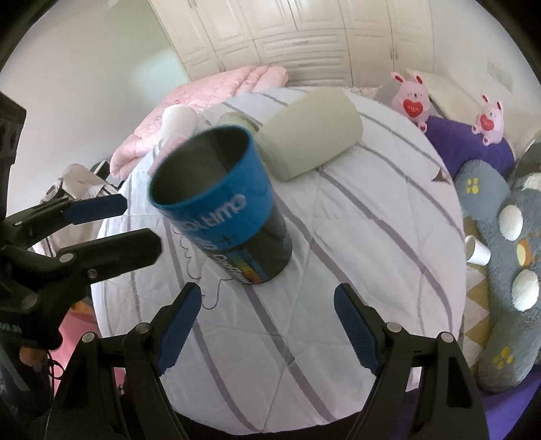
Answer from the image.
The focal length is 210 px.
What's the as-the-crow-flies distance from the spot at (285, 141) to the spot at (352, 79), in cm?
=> About 187.7 centimetres.
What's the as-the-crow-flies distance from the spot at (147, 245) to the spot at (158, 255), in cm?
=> About 0.8 centimetres.
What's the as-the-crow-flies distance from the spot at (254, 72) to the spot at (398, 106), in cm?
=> About 111.3 centimetres.
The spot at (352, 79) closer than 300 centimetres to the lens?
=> Yes.
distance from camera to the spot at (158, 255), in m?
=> About 0.091 metres.
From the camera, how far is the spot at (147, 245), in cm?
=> About 8.5 centimetres.
